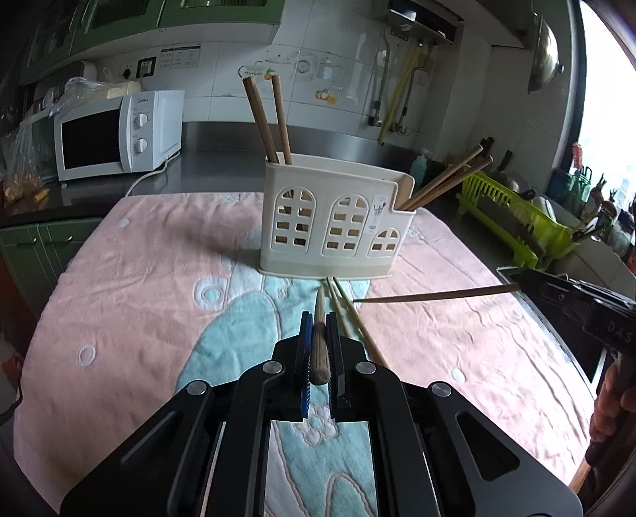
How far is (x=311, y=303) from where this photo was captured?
28.4cm

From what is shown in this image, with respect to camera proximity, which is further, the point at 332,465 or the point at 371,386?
the point at 332,465

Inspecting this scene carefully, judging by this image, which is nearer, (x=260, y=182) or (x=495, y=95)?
(x=260, y=182)

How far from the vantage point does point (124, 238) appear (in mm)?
299

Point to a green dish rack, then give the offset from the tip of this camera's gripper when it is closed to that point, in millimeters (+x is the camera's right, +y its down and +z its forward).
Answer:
(516, 216), offset (585, -154, 419)

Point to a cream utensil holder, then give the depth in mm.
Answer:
(334,222), 277 mm

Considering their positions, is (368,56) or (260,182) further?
(368,56)

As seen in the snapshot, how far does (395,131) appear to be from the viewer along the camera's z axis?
1022 mm

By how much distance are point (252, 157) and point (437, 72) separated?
3.178ft

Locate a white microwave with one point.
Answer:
(115, 133)

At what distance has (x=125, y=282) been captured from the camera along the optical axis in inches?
9.22

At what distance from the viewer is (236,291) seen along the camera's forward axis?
0.27m

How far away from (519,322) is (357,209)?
0.35 meters

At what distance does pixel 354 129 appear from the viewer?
99.6 centimetres

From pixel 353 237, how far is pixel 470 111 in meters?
1.13

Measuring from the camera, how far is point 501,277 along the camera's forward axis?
472 millimetres

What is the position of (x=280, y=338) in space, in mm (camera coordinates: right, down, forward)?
(-40, 82, 236)

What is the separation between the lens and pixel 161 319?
0.21 metres

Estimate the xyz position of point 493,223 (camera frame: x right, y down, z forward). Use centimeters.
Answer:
(55.0, -10.6, 63.5)

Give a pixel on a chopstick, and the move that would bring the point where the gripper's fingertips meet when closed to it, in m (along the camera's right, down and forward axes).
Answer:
(318, 338), offset (0.000, 0.001, -0.028)

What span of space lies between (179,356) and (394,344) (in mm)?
224
